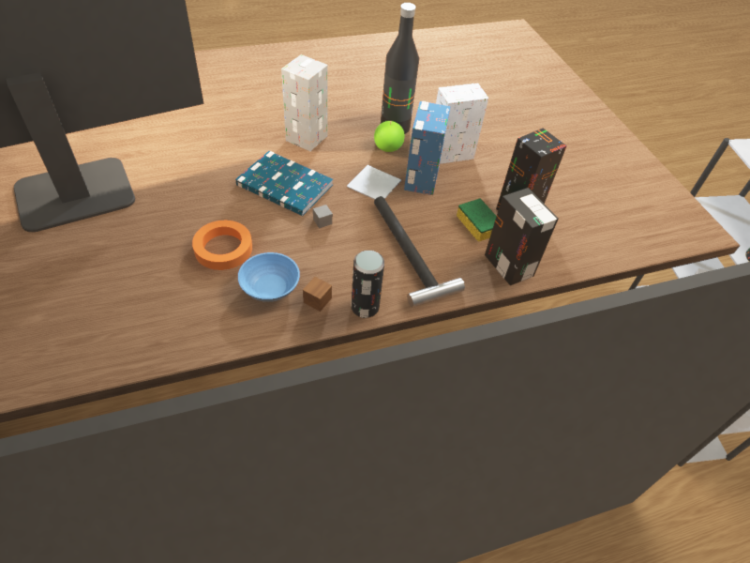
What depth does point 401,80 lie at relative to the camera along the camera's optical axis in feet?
4.341

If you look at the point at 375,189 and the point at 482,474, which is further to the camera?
the point at 375,189

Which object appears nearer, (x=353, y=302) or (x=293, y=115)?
(x=353, y=302)

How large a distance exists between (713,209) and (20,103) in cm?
182.2

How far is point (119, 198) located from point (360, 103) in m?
0.646

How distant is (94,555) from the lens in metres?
0.833

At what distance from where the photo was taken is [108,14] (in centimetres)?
101.3

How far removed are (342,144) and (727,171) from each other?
2.476m

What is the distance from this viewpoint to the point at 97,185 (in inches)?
48.91

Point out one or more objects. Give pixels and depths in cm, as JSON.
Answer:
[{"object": "bottle", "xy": [401, 73], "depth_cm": 131.1}, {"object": "cube", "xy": [322, 216], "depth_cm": 119.8}]

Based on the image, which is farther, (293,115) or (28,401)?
(293,115)

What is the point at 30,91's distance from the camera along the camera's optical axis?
101.7 centimetres

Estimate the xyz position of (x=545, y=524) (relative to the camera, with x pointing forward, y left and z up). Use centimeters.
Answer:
(167.6, -48.9, -69.7)

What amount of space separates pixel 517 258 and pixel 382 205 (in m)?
0.311

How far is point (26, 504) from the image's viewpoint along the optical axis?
26.13 inches

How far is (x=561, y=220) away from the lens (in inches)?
50.45

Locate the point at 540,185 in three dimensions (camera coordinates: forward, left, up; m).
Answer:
(1.190, -0.338, 0.196)

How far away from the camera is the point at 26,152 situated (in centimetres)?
131.0
